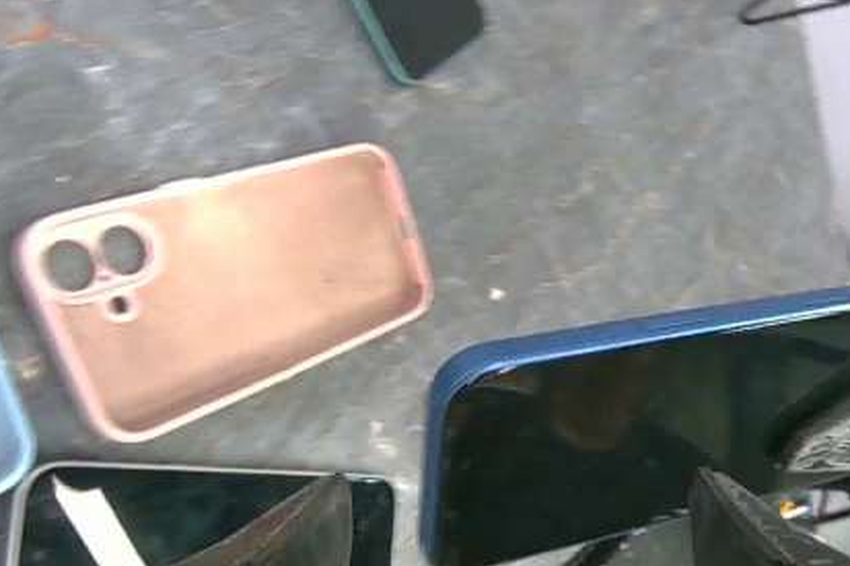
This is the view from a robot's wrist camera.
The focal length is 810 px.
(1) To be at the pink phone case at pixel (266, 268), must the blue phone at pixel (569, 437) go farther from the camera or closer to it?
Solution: Farther.
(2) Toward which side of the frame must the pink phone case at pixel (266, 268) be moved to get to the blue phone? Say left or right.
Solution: Right.
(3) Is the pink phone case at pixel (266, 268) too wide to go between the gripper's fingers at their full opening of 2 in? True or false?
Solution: True.
